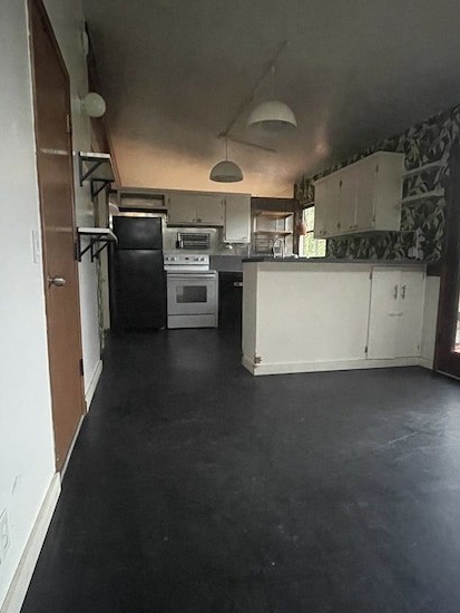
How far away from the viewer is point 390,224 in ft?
13.7

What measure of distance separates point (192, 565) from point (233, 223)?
605 cm

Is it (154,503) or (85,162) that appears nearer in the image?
(154,503)

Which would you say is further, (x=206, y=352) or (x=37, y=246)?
(x=206, y=352)

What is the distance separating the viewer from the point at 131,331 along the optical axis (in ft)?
17.8

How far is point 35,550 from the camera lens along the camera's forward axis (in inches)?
47.8

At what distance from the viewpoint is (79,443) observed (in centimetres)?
204

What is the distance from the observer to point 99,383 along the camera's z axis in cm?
305

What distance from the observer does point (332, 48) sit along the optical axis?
280 centimetres

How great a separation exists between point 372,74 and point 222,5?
138 cm

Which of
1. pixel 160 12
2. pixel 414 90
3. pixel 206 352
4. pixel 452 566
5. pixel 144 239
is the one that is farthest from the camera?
pixel 144 239

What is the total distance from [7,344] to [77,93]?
209cm

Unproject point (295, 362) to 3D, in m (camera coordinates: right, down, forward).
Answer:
(0.59, 0.51, 3.43)

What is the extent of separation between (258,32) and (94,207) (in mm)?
1835

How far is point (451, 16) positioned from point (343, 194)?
2398 mm

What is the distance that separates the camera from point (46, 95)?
166cm

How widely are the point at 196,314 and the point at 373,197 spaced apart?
9.27ft

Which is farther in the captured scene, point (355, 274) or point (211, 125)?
point (211, 125)

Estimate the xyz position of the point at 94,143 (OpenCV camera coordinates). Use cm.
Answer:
(-122, -145, 351)

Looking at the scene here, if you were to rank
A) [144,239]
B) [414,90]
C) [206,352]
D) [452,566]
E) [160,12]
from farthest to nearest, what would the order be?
1. [144,239]
2. [206,352]
3. [414,90]
4. [160,12]
5. [452,566]

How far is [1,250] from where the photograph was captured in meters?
1.05

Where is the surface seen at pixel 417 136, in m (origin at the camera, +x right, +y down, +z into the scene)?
(1.92, -1.73, 3.98)

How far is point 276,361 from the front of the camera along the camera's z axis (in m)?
3.37
